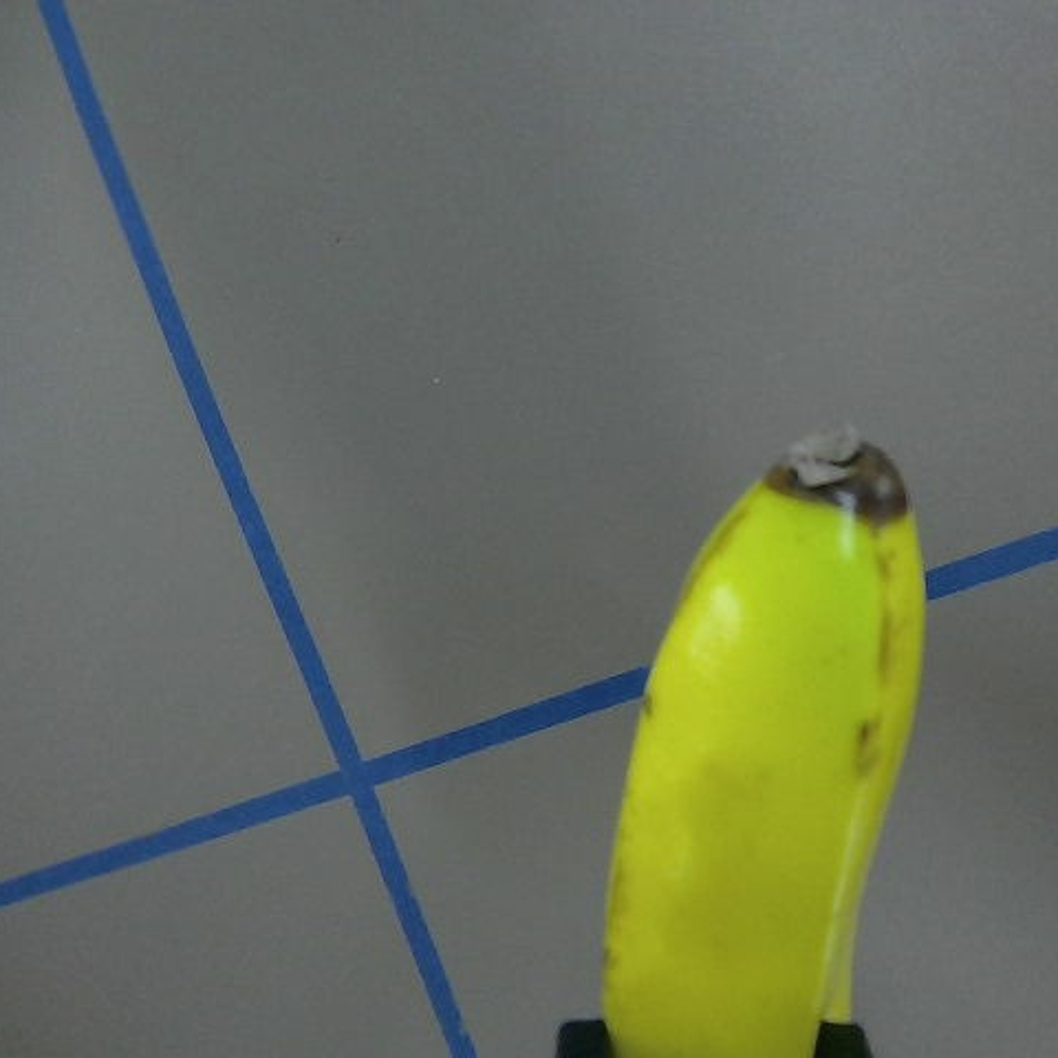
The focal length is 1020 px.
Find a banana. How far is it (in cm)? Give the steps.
Pixel: (785, 673)
Edge pixels: (640, 723), (895, 776)
Size in pixels = sqrt((895 - 640)**2 + (776 - 723)**2) = 260 px
True size ~ 3.2 cm
Distance from the camera = focal length * true size / size in pixels = 1020 * 3.2 / 260 = 12.6 cm
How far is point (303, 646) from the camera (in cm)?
38.4
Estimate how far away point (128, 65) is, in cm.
37.5
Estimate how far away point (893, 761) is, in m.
0.125
